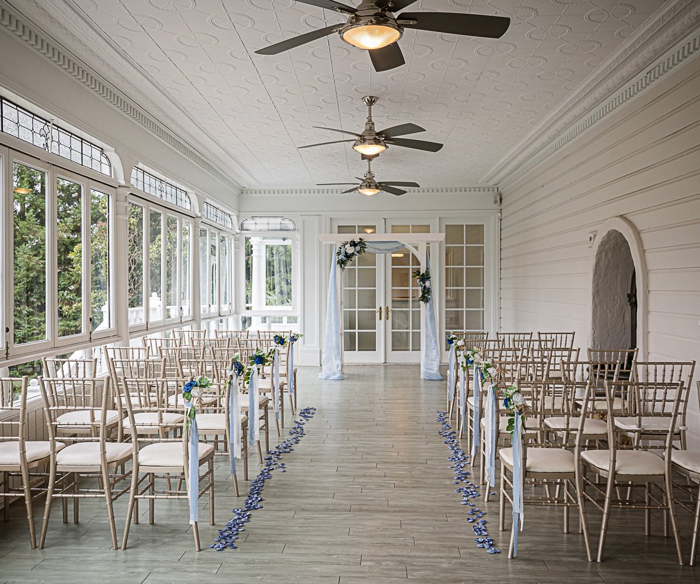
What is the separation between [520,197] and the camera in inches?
384

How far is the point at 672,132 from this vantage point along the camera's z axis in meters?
4.77

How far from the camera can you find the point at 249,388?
15.6 feet

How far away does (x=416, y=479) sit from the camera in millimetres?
4559

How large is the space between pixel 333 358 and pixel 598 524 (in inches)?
242

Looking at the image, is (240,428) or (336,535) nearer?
(336,535)

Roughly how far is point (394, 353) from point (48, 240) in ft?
25.5

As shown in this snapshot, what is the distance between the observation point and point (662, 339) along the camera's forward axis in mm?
4934

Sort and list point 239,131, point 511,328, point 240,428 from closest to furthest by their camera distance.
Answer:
point 240,428
point 239,131
point 511,328

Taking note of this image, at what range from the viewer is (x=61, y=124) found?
498cm

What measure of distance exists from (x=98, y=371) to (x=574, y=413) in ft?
15.4

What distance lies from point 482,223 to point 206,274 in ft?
18.8

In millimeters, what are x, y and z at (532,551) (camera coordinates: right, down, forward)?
(1103, 1569, 3293)

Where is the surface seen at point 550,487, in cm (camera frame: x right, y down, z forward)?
(155, 151, 420)

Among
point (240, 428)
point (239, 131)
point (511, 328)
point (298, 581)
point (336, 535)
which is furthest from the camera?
point (511, 328)

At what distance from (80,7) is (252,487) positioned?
12.7 ft

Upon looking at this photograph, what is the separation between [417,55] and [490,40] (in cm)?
64

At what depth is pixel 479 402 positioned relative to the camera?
15.2 ft

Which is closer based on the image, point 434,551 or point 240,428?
point 434,551

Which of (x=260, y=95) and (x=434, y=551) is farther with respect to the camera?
(x=260, y=95)

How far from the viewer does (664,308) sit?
489 centimetres

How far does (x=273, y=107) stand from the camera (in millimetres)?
6293

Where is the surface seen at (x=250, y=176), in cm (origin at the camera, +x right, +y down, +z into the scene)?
(-189, -219, 1031)
